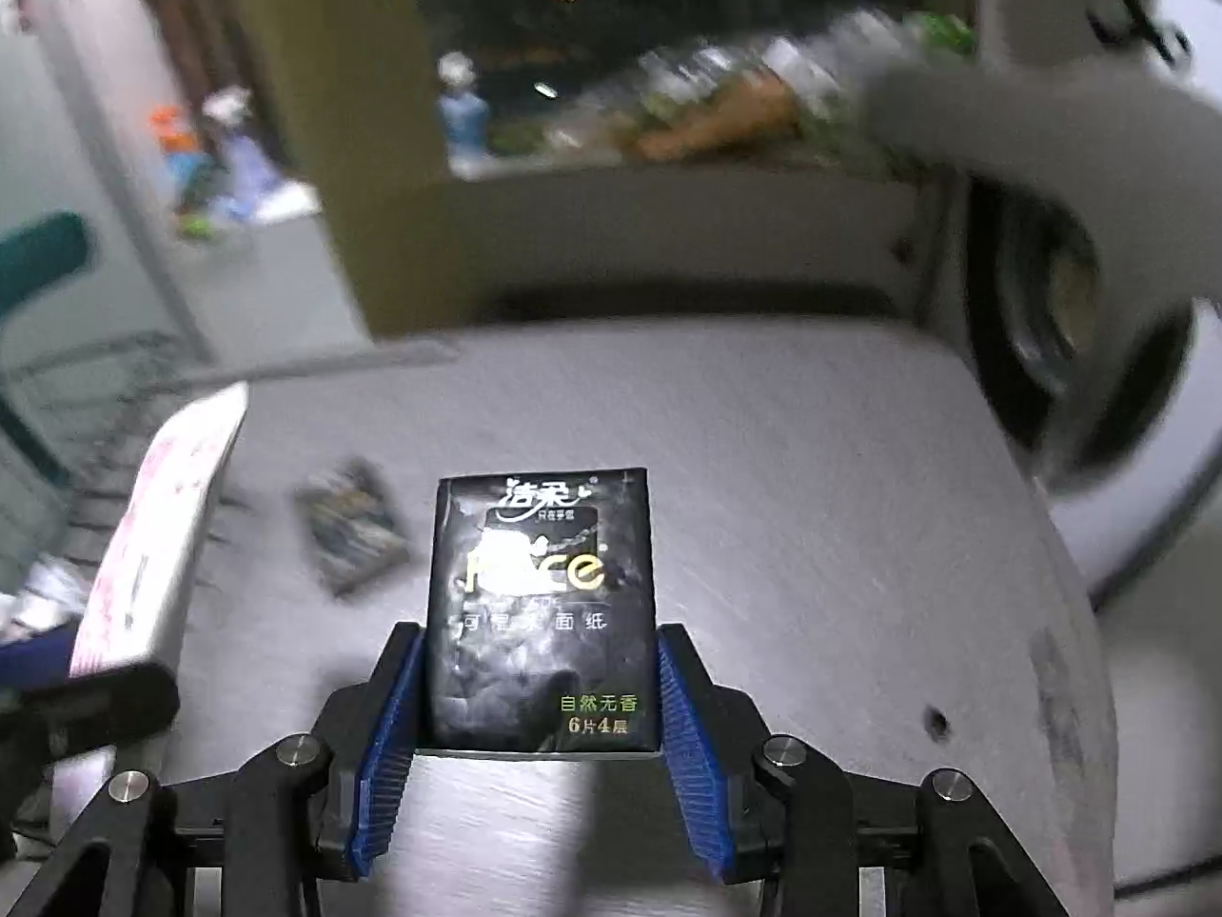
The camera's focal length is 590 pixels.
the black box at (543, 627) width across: 0.046 metres
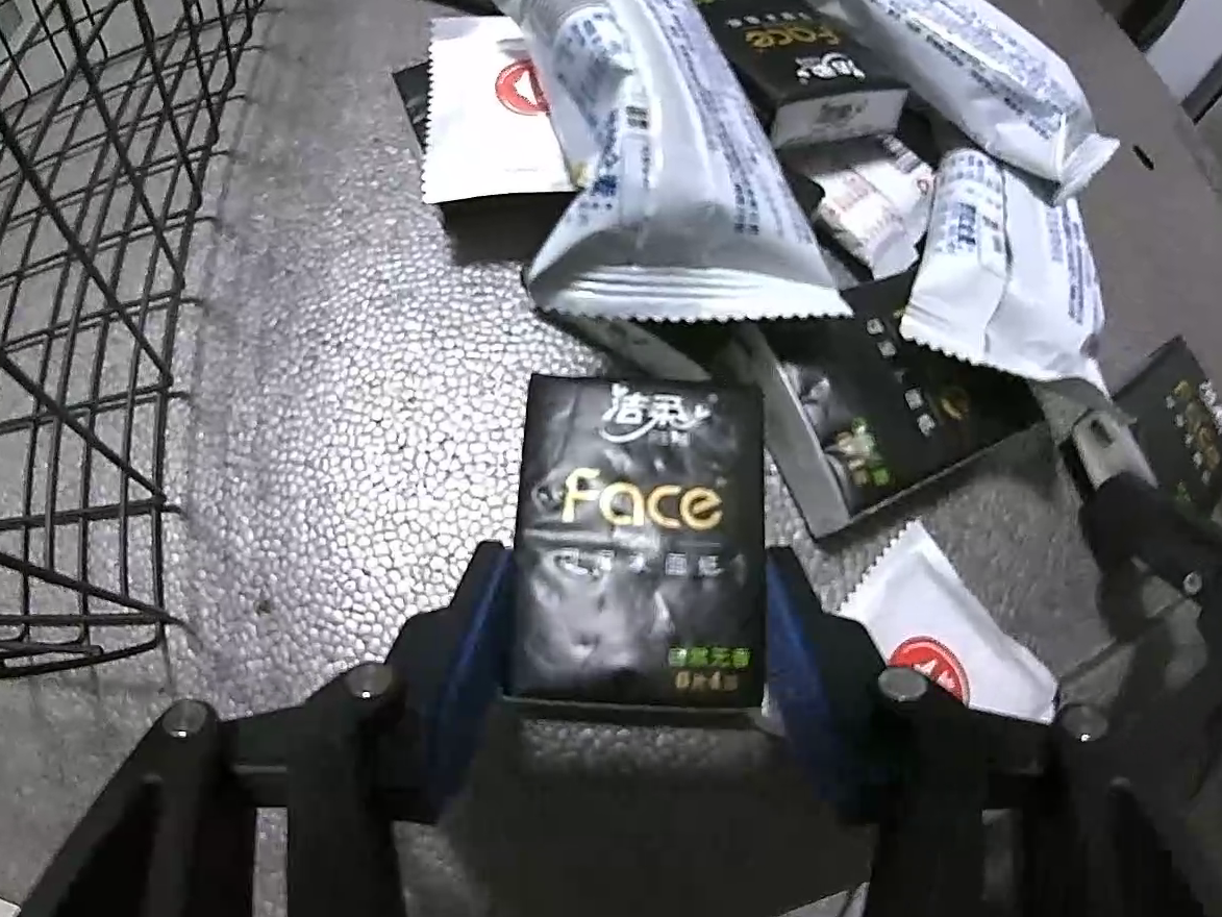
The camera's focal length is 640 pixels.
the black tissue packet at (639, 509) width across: 0.044 metres
